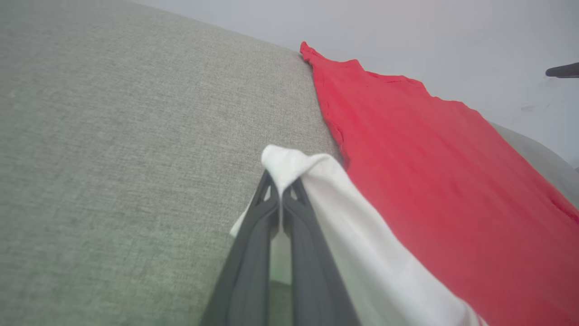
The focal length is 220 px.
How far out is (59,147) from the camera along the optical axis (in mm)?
120

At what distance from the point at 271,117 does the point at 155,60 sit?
123 mm

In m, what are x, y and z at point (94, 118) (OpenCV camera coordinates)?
(-0.128, -0.025, 0.139)

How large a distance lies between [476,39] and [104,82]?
69.8 centimetres

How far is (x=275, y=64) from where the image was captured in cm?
27.3

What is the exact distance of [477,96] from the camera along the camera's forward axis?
59.5cm

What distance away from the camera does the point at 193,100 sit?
0.583 ft

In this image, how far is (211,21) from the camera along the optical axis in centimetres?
46.8

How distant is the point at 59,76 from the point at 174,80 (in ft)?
0.263

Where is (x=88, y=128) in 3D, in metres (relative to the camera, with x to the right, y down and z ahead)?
(-0.126, -0.017, 0.133)

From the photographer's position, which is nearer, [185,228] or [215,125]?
[185,228]

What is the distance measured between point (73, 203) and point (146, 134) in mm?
56

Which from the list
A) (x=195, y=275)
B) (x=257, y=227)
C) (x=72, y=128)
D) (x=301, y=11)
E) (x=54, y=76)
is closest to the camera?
(x=257, y=227)

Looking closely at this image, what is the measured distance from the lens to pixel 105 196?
112mm

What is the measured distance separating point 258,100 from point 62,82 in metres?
0.147

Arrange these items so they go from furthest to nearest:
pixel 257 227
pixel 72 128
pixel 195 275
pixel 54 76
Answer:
pixel 54 76 > pixel 72 128 > pixel 195 275 > pixel 257 227

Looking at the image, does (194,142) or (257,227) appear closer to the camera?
(257,227)

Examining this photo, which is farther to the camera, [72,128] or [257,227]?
[72,128]

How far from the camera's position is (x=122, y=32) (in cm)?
22.0

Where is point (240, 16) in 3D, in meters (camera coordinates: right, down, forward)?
(-0.105, -0.297, 0.465)

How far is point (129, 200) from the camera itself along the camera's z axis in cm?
11.4

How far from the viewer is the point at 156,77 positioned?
0.184 m

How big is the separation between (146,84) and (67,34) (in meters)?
0.110
